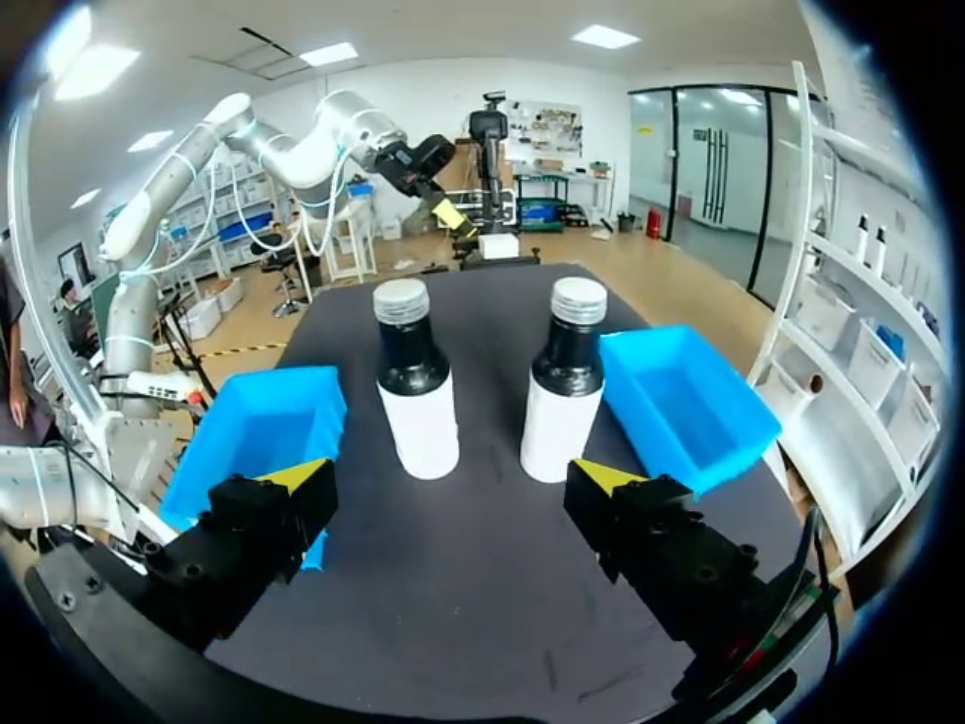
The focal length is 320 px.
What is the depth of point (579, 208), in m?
4.005
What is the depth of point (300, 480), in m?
0.086
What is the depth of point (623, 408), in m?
0.341
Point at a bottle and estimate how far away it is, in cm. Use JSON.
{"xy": [567, 368], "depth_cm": 22.8}
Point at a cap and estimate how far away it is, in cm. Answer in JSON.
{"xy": [578, 302], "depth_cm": 20.2}
